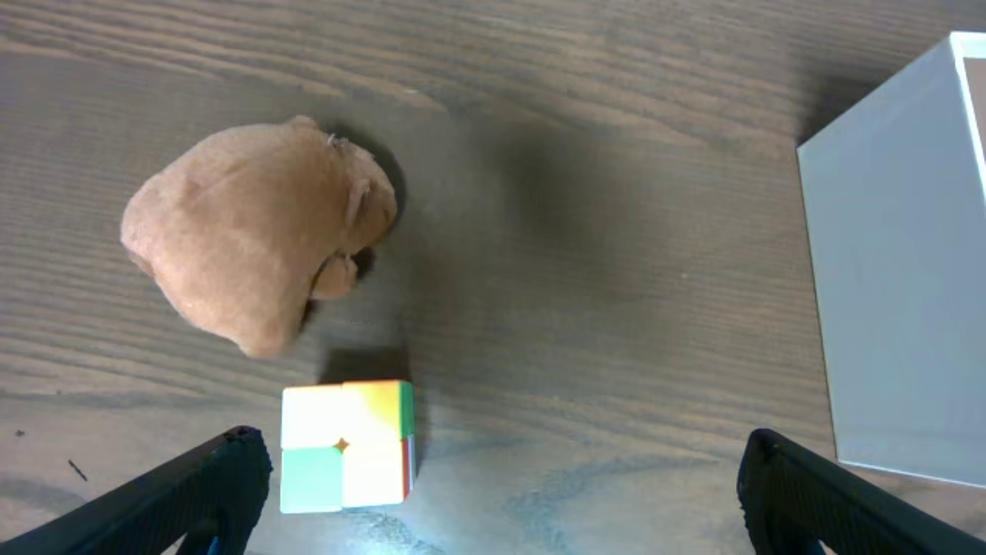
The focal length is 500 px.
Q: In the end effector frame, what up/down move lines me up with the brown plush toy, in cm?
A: 0.6 cm up
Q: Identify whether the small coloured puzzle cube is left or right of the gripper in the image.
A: left
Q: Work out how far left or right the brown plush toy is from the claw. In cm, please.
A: 9.5 cm to the left
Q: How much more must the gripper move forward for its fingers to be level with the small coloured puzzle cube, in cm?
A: 8.8 cm
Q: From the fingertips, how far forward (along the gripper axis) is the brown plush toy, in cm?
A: 11.1 cm
